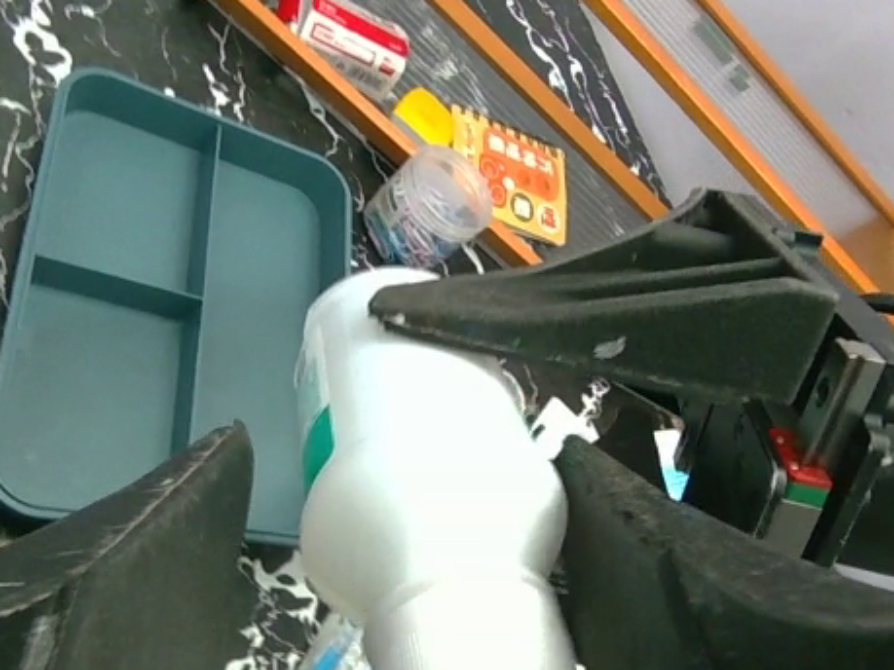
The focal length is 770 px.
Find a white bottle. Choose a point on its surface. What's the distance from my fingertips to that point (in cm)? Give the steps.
Where the fingertips would meet: pixel (397, 455), depth ≈ 14.9 cm
White bottle: pixel (435, 509), depth ≈ 11.0 cm
Forward = object depth - fingertip depth = 11.0 - 14.9 = -3.9 cm
Right of the fingertips ≈ 0.6 cm
Down from the fingertips ≈ 0.3 cm
Distance = sqrt(forward^2 + right^2 + down^2) = sqrt((-3.9)^2 + 0.6^2 + 0.3^2) = 4.0 cm
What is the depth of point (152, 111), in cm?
38.3
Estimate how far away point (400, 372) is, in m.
0.134
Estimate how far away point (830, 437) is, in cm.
14.2
